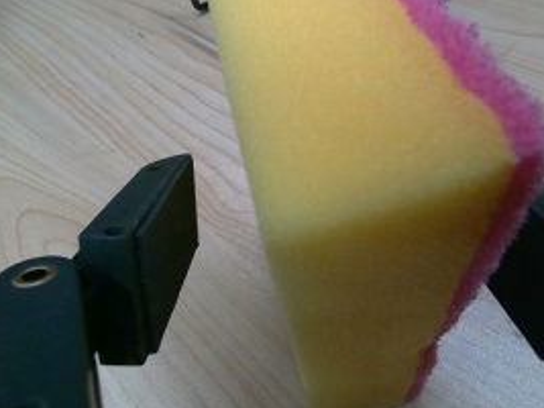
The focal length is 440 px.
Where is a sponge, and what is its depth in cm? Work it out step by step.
Pixel: (373, 154)
Endpoints: (250, 180), (540, 107)
Size in pixels = √((540 − 250)² + (180 − 107)²) = 299 px
Actual size ≈ 3.0 cm
Distance from the camera = focal length × actual size ÷ size in pixels = 440 × 3.0 ÷ 299 = 4.4 cm
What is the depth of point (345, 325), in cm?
6.3
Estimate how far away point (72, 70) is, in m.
0.242
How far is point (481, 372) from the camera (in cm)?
12.9
